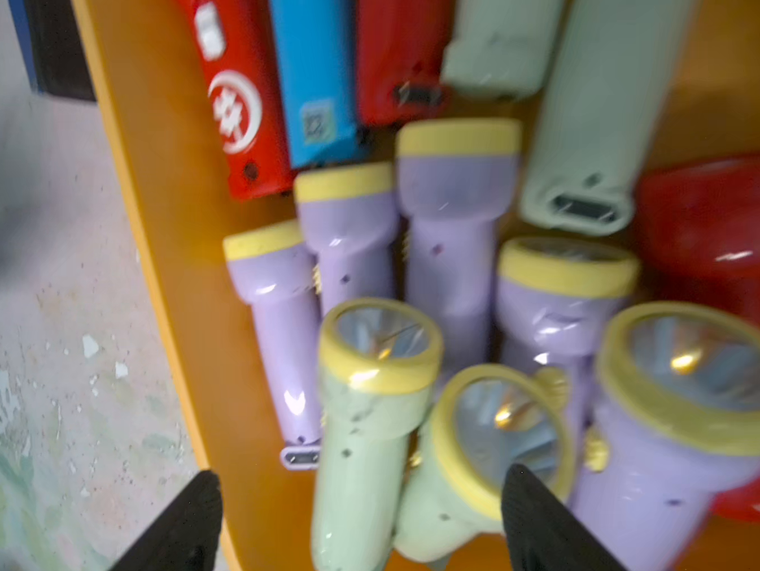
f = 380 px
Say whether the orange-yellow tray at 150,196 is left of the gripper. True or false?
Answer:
True.
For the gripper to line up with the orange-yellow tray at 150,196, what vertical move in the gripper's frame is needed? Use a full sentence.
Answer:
To line the gripper up with the orange-yellow tray at 150,196 in its own frame, it must move 0.037 meters up.
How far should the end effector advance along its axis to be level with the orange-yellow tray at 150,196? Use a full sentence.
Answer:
Measured along the approach axis, the fingertips are short of the orange-yellow tray at 150,196 by 0.103 meters.
